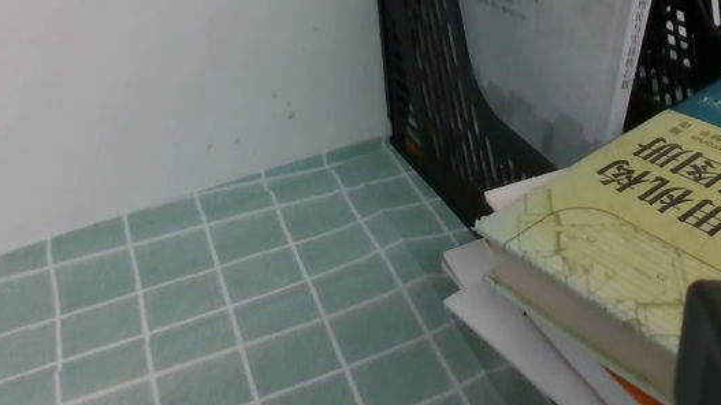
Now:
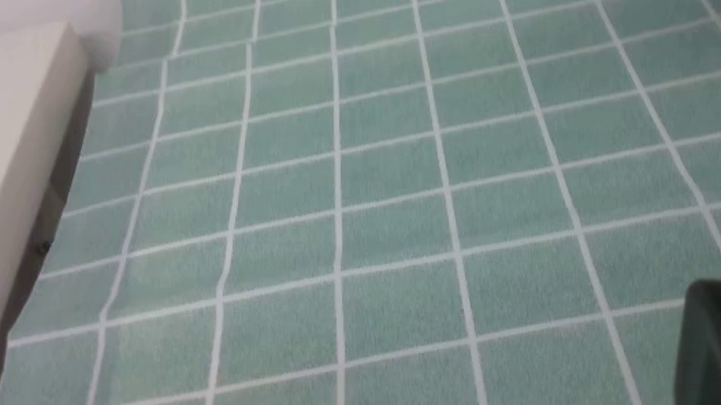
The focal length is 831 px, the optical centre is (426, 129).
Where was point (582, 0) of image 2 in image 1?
[311, 320]
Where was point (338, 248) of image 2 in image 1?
out of view
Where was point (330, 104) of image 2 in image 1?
out of view
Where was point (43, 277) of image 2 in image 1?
out of view
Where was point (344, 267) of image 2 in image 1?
out of view
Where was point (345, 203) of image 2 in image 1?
out of view
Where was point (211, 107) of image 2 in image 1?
out of view
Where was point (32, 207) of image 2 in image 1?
out of view
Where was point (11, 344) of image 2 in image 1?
out of view
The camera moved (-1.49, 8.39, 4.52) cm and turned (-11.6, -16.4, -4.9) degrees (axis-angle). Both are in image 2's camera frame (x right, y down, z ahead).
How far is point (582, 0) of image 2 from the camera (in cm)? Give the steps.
In image 1: (311, 320)
Lens distortion: small
Corrected for the turn = (311, 320) rotated by (11.6, 16.4, 4.9) degrees = (542, 148)
Shift in y = 148 − 0 = 148 px
Pixels from centre = 148 − 129 = 19 px
Depth = (focal length × move down − pixels from centre × move ahead) / shift = (831 × 8.39 − 19 × 4.52) / 148 = (6972.09 − 85.88) / 148 = 6886.21 / 148 = 46.5 cm
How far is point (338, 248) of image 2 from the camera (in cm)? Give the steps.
In image 1: out of view, so can't triangulate
Depth ≈ 36.1 cm
